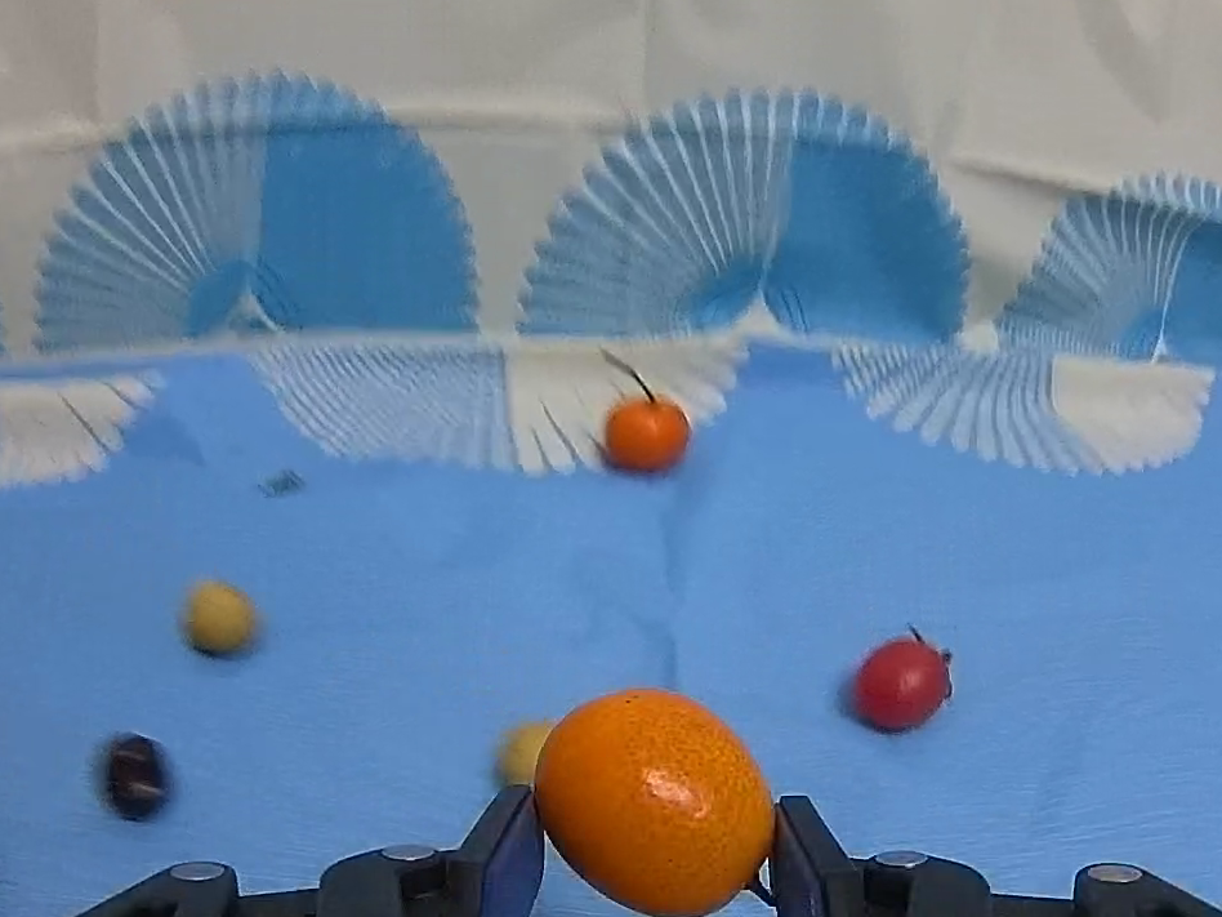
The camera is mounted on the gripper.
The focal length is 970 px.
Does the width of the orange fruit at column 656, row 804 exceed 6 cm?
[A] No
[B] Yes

A

